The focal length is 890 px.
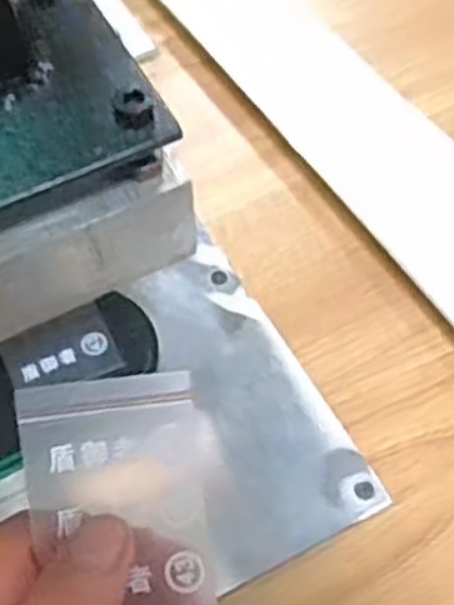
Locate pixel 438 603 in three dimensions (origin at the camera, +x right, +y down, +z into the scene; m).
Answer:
(0.075, 0.108, 0.315)

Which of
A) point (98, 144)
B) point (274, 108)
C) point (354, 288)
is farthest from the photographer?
point (274, 108)

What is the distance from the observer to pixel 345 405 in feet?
1.178

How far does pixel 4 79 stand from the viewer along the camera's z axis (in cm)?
27.5

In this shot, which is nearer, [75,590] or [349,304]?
[75,590]

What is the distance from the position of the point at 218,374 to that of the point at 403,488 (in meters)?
0.085

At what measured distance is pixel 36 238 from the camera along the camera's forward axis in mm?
275

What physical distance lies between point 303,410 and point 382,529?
55 mm

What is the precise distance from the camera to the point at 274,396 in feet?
1.170

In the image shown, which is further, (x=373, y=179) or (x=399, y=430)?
(x=373, y=179)

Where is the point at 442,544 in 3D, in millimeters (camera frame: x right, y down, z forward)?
(79, 89, 326)

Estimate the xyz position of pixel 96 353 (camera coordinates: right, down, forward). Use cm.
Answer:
(-5.3, 2.1, 35.5)

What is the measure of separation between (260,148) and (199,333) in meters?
0.112

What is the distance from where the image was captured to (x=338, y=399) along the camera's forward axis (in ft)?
1.183

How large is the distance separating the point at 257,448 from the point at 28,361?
98 millimetres

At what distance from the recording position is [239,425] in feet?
1.139

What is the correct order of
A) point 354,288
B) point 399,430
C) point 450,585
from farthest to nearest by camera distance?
point 354,288, point 399,430, point 450,585

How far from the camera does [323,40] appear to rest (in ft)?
1.495

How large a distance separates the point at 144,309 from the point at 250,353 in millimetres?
49

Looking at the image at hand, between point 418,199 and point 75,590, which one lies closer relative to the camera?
point 75,590

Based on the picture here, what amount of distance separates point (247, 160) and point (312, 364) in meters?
0.116

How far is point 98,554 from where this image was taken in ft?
0.686

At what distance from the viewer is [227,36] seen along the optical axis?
0.461m
